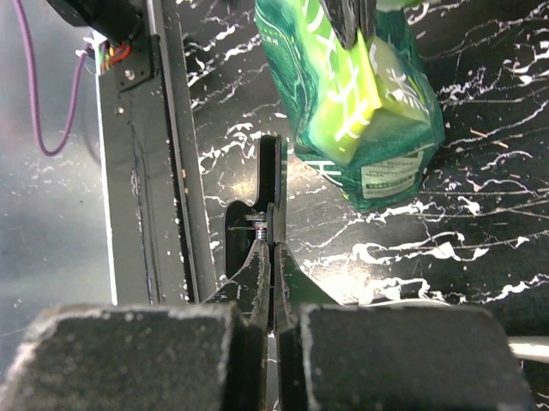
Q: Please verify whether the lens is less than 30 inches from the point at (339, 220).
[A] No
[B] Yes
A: [B] Yes
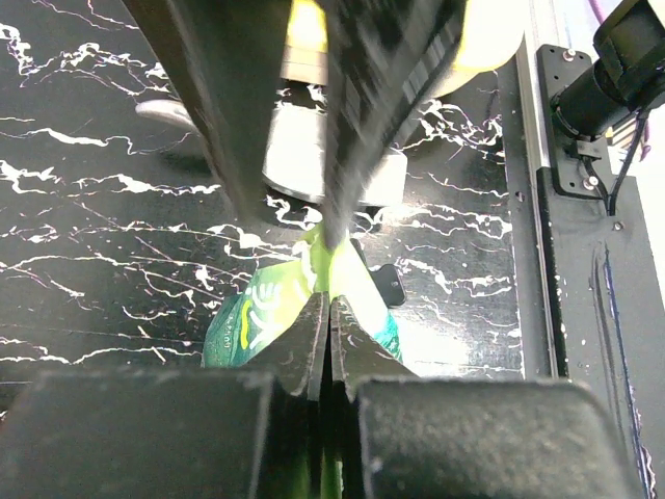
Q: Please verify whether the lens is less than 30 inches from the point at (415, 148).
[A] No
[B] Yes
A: [B] Yes
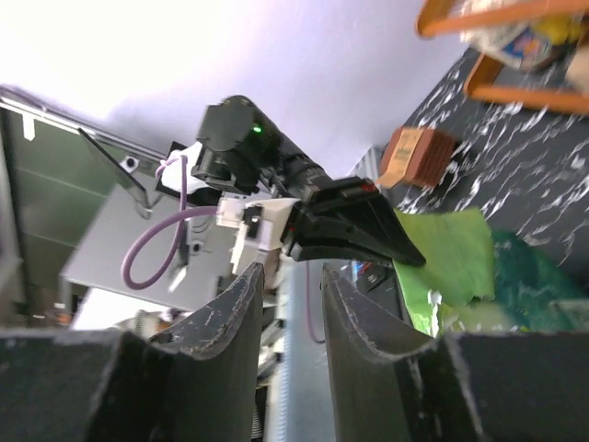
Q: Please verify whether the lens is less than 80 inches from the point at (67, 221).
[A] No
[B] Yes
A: [A] No
